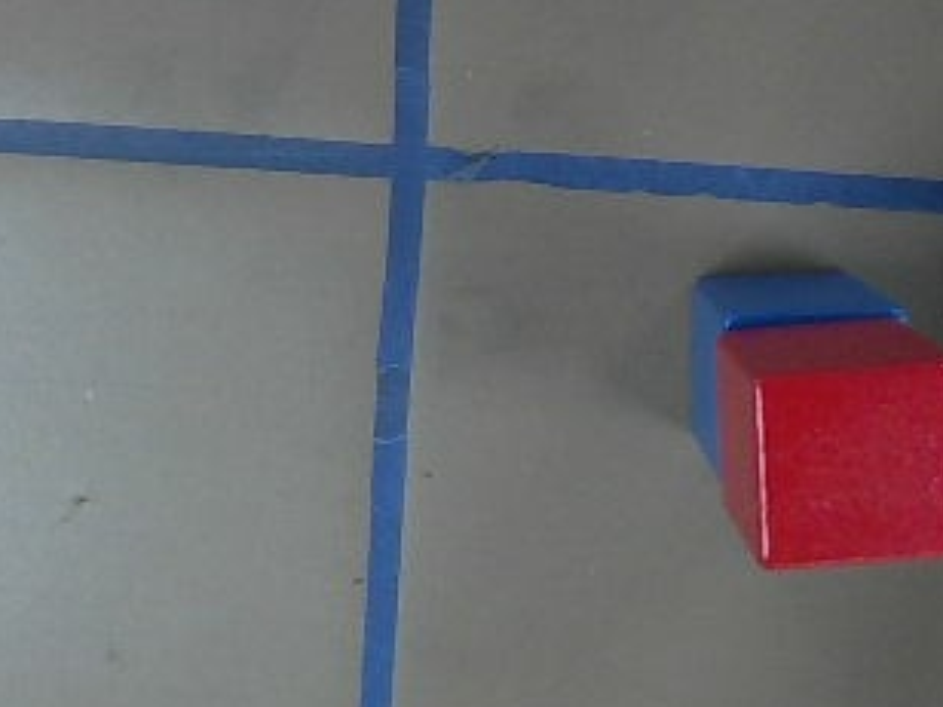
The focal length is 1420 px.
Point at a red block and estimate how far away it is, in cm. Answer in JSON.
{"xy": [843, 414], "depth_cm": 33.5}
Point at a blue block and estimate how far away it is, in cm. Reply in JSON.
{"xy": [733, 301], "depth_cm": 39.2}
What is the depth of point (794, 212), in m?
0.417
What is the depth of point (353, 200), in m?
0.413
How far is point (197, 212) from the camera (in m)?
0.413
